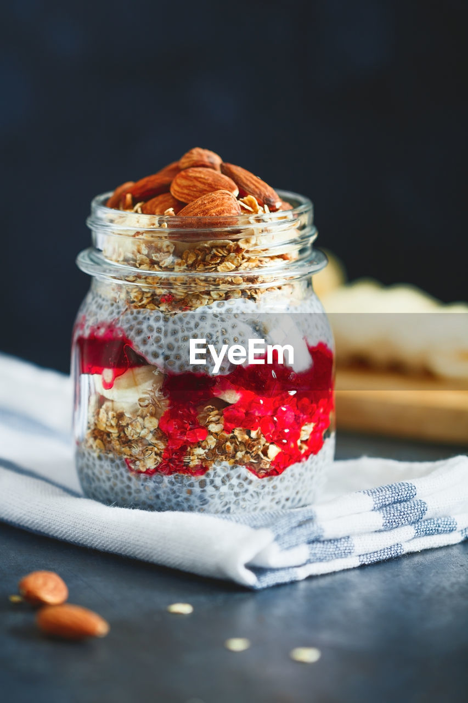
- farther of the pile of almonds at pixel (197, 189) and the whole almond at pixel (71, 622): The pile of almonds.
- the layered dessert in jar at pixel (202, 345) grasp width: 7.7 cm.
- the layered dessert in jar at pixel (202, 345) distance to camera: 40.2 cm.
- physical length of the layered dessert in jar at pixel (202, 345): 10.9 cm.
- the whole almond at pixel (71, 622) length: 1.9 cm.
